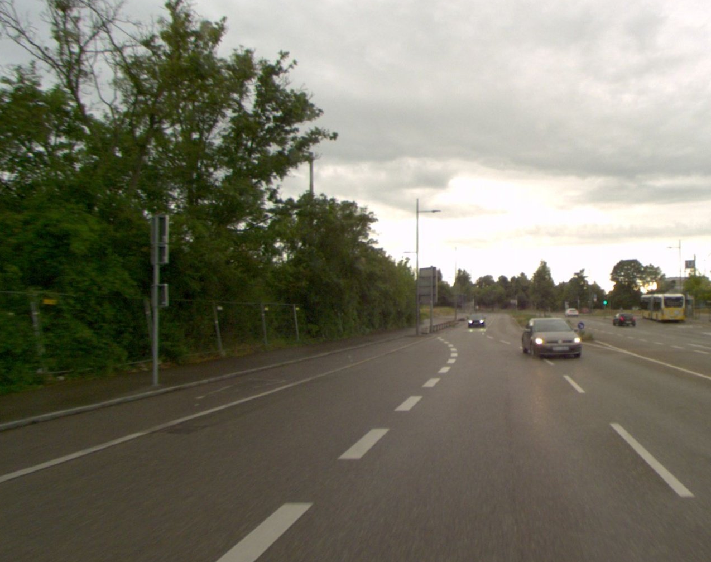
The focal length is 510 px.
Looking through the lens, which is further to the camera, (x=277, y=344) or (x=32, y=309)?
(x=277, y=344)

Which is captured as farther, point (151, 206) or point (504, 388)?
point (151, 206)

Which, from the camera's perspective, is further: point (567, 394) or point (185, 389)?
point (185, 389)

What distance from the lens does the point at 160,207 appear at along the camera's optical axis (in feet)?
58.0

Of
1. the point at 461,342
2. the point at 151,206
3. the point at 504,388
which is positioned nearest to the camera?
the point at 504,388

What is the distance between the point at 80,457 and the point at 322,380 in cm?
752

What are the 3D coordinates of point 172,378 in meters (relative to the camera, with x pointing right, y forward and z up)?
(-4.44, 14.29, -2.55)

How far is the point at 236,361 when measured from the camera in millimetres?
18580

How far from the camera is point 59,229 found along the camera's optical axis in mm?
14186

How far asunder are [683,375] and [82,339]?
14.7 meters

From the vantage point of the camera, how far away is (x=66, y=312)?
44.7 ft

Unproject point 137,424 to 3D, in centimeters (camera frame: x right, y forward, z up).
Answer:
(-338, 914, -237)

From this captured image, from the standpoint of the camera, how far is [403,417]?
8.48 meters

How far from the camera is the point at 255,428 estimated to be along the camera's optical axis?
8456 millimetres

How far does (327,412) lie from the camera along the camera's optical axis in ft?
31.2

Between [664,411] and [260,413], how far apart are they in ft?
23.6

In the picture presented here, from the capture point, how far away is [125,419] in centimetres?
951

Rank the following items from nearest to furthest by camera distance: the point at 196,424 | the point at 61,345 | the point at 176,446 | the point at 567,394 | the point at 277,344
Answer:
the point at 176,446 → the point at 196,424 → the point at 567,394 → the point at 61,345 → the point at 277,344

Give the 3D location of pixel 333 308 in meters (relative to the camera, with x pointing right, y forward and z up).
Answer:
(-0.96, 31.84, -1.75)

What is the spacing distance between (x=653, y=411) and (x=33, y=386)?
12439mm

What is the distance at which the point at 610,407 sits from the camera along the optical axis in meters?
8.05

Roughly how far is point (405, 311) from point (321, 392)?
3808 cm

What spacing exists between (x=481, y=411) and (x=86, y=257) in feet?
35.8
